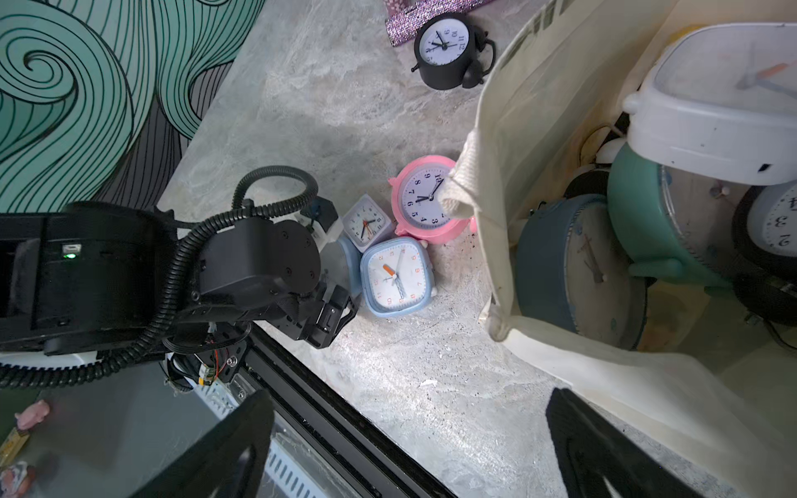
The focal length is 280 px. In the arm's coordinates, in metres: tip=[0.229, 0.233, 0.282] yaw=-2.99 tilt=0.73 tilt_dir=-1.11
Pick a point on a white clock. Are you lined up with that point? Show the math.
White clock: pixel (369, 225)
Where the gripper would land if it went straight down: (464, 339)
Offset right in the picture ≈ -0.126 m
Offset up in the picture ≈ 0.144 m
Picture right, in the arm's axes = (cos(yaw), sin(yaw)) = (cos(-2.99), sin(-2.99)) = (-0.989, -0.151)
Picture up, in the arm's axes = (-sin(yaw), cos(yaw)) = (0.151, -0.989)
Move = offset right × picture right + offset up × picture up = -0.126 × (-0.989, -0.151) + 0.144 × (0.151, -0.989) = (0.146, -0.123) m
Target = tip + move = (0.229, 0.233) + (0.146, -0.123) = (0.375, 0.110) m
Length of the move = √(0.146² + (-0.123)²) = 0.191 m
Lined up (within 0.02 m)? 0.191 ≥ 0.02, so no
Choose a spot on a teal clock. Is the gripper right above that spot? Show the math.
Teal clock: pixel (671, 208)
Where the gripper would land if it went straight down: (464, 339)
Offset right in the picture ≈ 0.149 m
Offset up in the picture ≈ 0.093 m
Picture right, in the arm's axes = (cos(yaw), sin(yaw)) = (cos(-2.99), sin(-2.99)) = (-0.989, -0.151)
Picture up, in the arm's axes = (-sin(yaw), cos(yaw)) = (0.151, -0.989)
Move = offset right × picture right + offset up × picture up = 0.149 × (-0.989, -0.151) + 0.093 × (0.151, -0.989) = (-0.133, -0.114) m
Target = tip + move = (0.229, 0.233) + (-0.133, -0.114) = (0.096, 0.119) m
Length of the move = √((-0.133)² + (-0.114)²) = 0.175 m
Lined up (within 0.02 m)? 0.175 ≥ 0.02, so no
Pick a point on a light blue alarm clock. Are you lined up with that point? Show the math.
Light blue alarm clock: pixel (399, 291)
Where the gripper would land if it went straight down: (464, 339)
Offset right in the picture ≈ -0.077 m
Offset up in the picture ≈ 0.055 m
Picture right, in the arm's axes = (cos(yaw), sin(yaw)) = (cos(-2.99), sin(-2.99)) = (-0.989, -0.151)
Picture up, in the arm's axes = (-sin(yaw), cos(yaw)) = (0.151, -0.989)
Move = offset right × picture right + offset up × picture up = -0.077 × (-0.989, -0.151) + 0.055 × (0.151, -0.989) = (0.084, -0.043) m
Target = tip + move = (0.229, 0.233) + (0.084, -0.043) = (0.313, 0.190) m
Length of the move = √(0.084² + (-0.043)²) = 0.094 m
Lined up (within 0.02 m)? 0.094 ≥ 0.02, so no
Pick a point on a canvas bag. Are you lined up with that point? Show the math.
Canvas bag: pixel (582, 54)
Where the gripper would land if it went straight down: (464, 339)
Offset right in the picture ≈ 0.099 m
Offset up in the picture ≈ 0.187 m
Picture right, in the arm's axes = (cos(yaw), sin(yaw)) = (cos(-2.99), sin(-2.99)) = (-0.989, -0.151)
Picture up, in the arm's axes = (-sin(yaw), cos(yaw)) = (0.151, -0.989)
Move = offset right × picture right + offset up × picture up = 0.099 × (-0.989, -0.151) + 0.187 × (0.151, -0.989) = (-0.070, -0.200) m
Target = tip + move = (0.229, 0.233) + (-0.070, -0.200) = (0.159, 0.033) m
Length of the move = √((-0.070)² + (-0.200)²) = 0.212 m
Lined up (within 0.02 m)? 0.212 ≥ 0.02, so no
